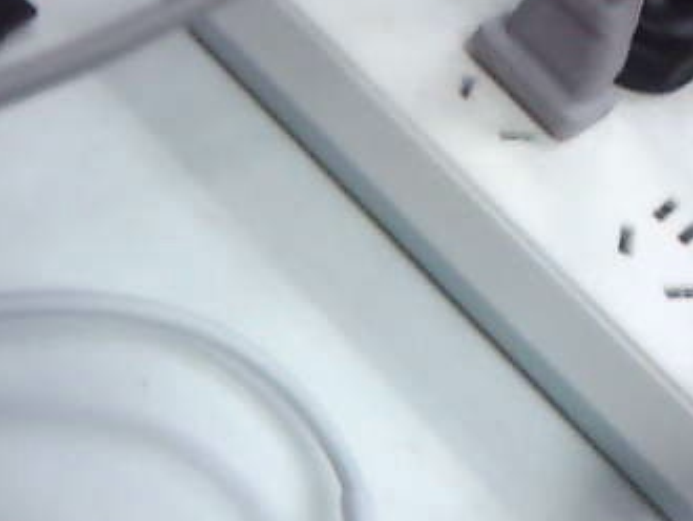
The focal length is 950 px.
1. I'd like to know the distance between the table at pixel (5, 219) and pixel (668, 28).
13.1 cm.
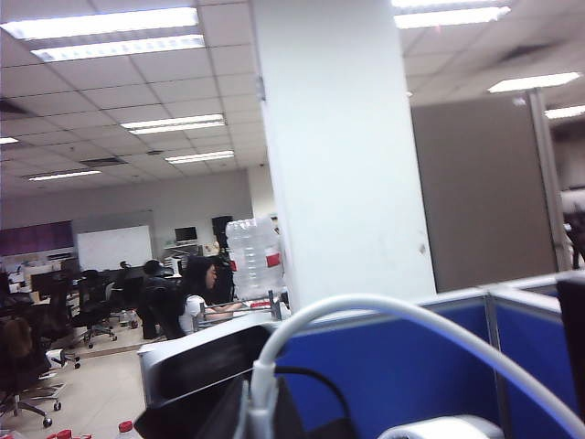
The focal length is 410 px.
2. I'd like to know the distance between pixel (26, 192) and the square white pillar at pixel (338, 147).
480.6 cm.
